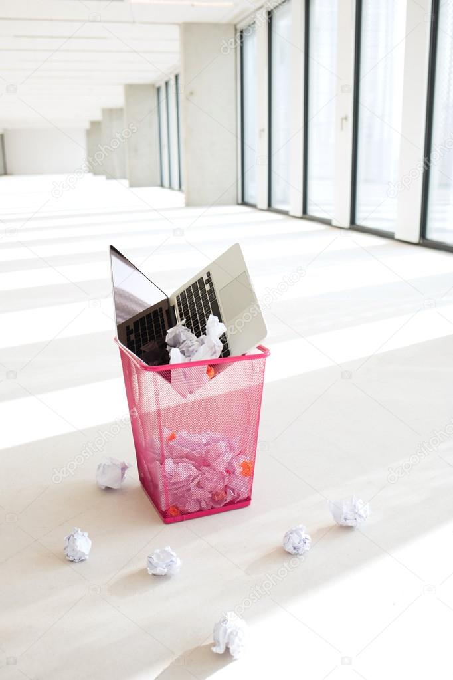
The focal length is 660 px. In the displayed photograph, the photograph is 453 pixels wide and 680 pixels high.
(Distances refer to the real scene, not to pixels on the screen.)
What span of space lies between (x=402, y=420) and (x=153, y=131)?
63.1 ft

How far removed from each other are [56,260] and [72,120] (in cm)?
2931

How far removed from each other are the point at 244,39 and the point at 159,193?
5620mm

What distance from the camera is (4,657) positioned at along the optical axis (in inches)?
48.1

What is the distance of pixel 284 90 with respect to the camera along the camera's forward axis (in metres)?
9.93

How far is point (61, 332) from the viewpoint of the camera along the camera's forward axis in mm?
3592

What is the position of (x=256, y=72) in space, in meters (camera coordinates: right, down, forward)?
(0.49, -4.30, 10.70)

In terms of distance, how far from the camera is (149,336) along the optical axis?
1.76 metres

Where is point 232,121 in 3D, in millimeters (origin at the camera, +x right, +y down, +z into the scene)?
(112, -3878, 11820)

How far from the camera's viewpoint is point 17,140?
38531mm

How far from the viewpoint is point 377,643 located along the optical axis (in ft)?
4.11

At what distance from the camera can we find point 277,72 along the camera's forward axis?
33.2 ft

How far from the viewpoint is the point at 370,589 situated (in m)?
1.41

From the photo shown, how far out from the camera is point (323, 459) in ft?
6.66

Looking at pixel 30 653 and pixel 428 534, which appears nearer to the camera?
pixel 30 653

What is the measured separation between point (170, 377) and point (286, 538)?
462 millimetres

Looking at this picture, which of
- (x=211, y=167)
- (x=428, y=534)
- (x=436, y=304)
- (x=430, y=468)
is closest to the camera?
(x=428, y=534)

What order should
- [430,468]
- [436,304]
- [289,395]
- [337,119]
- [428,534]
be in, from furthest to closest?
[337,119]
[436,304]
[289,395]
[430,468]
[428,534]

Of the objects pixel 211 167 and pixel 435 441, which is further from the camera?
pixel 211 167

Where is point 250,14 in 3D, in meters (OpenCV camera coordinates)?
(0.38, -5.16, 10.54)

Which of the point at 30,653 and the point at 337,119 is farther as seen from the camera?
the point at 337,119

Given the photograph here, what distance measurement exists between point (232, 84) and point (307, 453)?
1068cm

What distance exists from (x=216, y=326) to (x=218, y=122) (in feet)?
35.5
